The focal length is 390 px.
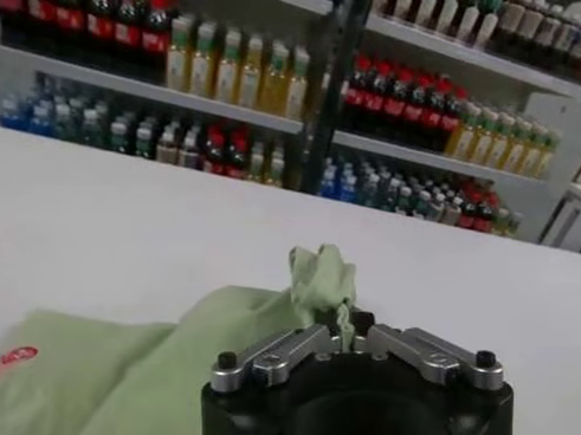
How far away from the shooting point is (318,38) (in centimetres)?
121.4

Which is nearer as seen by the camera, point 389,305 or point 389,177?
point 389,305

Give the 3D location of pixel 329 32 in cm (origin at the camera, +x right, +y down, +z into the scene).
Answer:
(11.5, -53.7, 112.3)

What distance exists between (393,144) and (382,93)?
173 mm

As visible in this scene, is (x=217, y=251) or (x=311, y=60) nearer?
(x=217, y=251)

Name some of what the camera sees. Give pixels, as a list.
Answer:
- cloth (322, 283)

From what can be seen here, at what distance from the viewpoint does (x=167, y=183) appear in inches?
21.12

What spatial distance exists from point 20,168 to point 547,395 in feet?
2.084

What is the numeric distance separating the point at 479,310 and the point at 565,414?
140mm

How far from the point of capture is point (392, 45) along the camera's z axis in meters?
1.438

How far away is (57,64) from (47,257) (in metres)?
0.985

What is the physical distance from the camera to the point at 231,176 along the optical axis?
132.8 cm

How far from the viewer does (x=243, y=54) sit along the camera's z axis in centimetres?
120.4

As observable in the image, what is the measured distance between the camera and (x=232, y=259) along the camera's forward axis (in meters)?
0.436

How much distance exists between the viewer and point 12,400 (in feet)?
0.817

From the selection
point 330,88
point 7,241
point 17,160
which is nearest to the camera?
point 7,241

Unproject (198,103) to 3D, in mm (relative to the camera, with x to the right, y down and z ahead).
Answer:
(-278, -346, 1209)

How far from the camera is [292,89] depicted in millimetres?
1231
